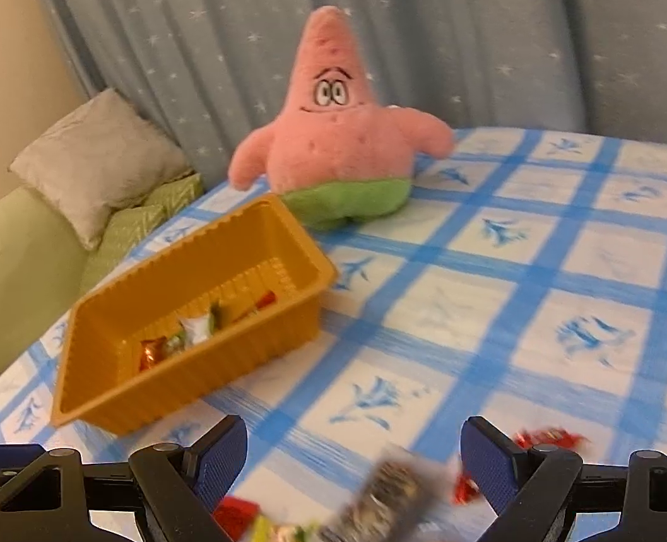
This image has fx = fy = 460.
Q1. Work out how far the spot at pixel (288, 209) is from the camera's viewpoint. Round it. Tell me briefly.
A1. The depth of the spot at pixel (288, 209) is 0.52m.

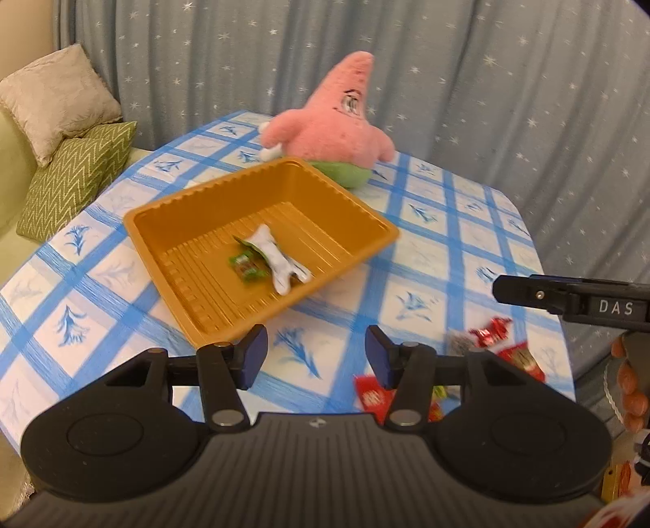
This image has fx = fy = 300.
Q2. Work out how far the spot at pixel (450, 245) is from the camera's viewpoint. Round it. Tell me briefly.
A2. The depth of the spot at pixel (450, 245) is 0.48m.

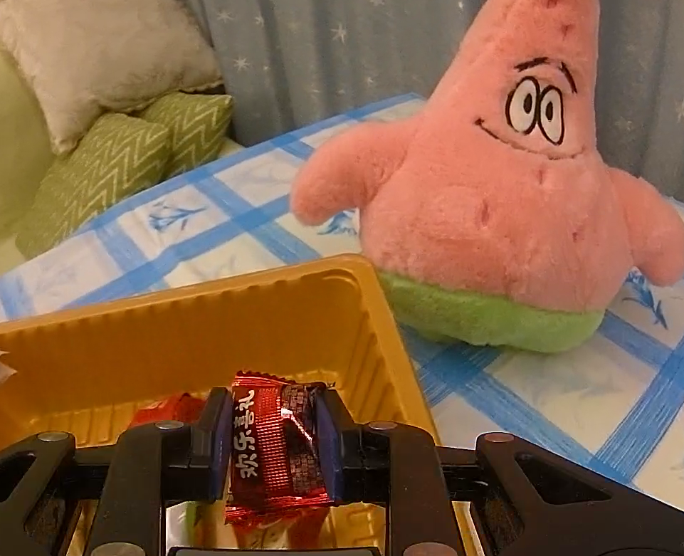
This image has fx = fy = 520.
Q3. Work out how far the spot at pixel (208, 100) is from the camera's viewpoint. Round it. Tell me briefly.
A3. The depth of the spot at pixel (208, 100) is 0.96m.

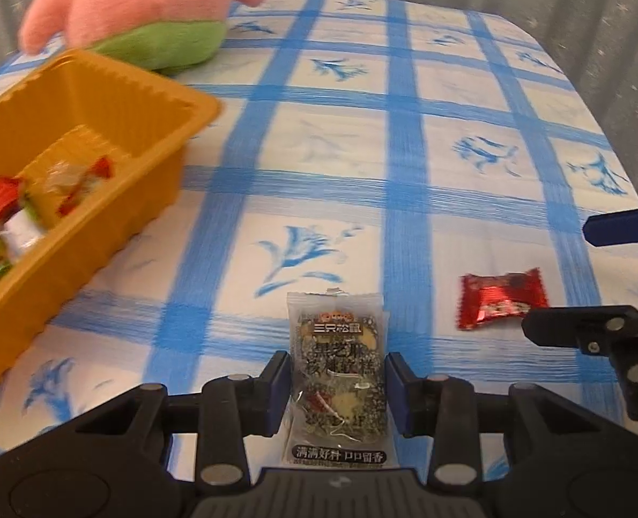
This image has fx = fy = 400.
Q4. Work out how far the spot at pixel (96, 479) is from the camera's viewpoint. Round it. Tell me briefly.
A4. The depth of the spot at pixel (96, 479) is 0.05m.

